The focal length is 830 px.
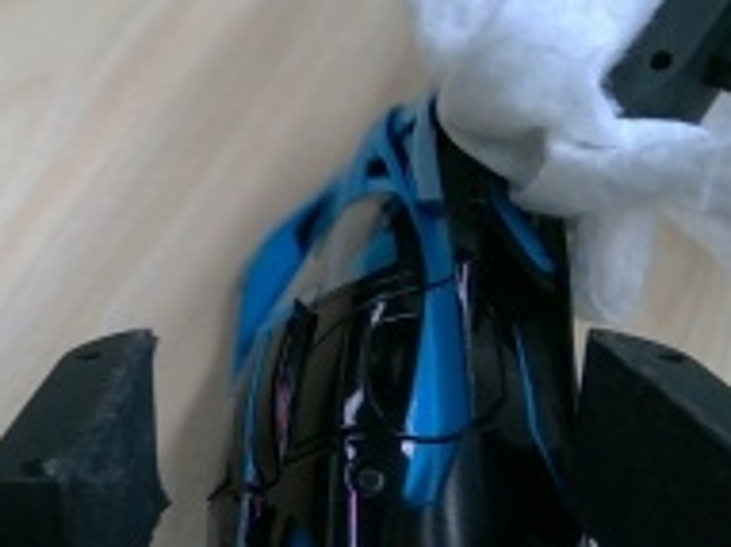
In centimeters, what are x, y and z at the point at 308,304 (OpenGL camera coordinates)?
(-0.8, -0.4, -11.9)

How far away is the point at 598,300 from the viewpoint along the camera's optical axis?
0.430 feet

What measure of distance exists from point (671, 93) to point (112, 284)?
0.118 metres

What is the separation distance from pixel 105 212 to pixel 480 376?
11.9cm

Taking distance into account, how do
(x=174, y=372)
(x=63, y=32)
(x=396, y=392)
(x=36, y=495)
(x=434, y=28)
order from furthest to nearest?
(x=63, y=32)
(x=174, y=372)
(x=434, y=28)
(x=396, y=392)
(x=36, y=495)

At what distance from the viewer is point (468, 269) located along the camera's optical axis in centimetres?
10.9

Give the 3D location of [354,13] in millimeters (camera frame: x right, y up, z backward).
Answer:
(-4, 79, -260)

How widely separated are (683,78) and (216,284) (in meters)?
0.106

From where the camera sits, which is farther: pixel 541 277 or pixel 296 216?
pixel 296 216

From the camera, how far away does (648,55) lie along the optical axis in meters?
0.120

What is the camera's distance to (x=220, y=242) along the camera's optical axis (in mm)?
195

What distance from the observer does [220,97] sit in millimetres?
224

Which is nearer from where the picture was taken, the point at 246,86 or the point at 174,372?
the point at 174,372

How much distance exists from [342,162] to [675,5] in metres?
0.111

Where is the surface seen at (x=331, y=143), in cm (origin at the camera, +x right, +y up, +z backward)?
(-1.0, 3.4, -22.4)

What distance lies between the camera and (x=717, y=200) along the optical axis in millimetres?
115

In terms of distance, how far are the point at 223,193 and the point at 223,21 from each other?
0.065m

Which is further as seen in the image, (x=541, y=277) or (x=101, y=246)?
(x=101, y=246)

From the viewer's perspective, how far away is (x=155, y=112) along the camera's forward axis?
0.703 ft

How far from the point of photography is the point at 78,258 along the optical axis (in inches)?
7.18

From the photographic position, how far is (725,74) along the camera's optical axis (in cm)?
12.9

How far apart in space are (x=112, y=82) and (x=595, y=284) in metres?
0.144

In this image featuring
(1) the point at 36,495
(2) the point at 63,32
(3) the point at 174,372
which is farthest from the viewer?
(2) the point at 63,32
